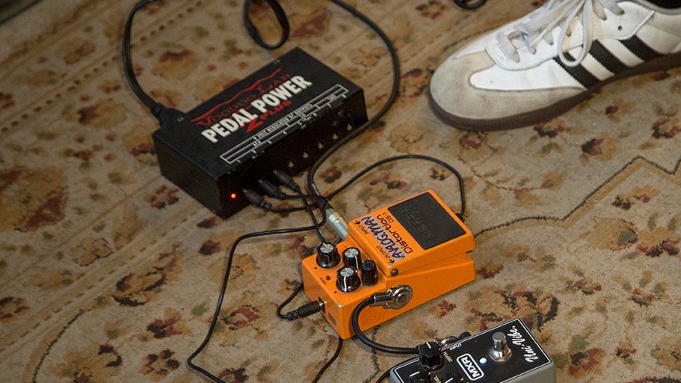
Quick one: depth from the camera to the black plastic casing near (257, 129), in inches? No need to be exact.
approx. 40 inches
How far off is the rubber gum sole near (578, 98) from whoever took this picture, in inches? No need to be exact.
approx. 43 inches
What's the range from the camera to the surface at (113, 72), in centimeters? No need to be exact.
approx. 116 centimeters
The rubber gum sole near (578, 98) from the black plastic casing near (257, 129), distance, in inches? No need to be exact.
approx. 10 inches
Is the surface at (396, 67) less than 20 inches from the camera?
no
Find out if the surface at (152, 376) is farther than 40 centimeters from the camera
yes
